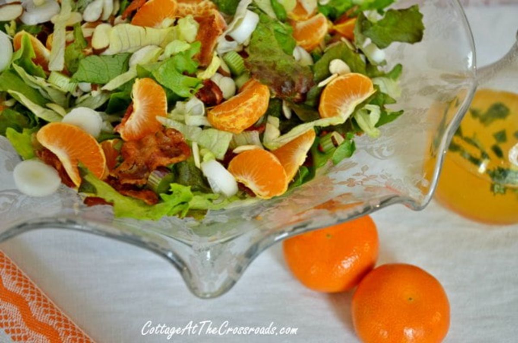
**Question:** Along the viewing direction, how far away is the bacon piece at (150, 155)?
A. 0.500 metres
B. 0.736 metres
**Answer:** A

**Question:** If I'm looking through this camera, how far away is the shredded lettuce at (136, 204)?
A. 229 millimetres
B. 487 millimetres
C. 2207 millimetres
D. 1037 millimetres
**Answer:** B

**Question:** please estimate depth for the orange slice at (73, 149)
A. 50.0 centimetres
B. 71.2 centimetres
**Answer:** A

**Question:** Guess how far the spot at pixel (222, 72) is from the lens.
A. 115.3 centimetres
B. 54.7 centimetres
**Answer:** B

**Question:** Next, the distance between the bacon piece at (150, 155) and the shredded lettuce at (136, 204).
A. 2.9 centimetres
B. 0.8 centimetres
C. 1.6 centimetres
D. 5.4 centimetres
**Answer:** A

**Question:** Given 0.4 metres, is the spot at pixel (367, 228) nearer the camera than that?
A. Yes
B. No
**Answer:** B

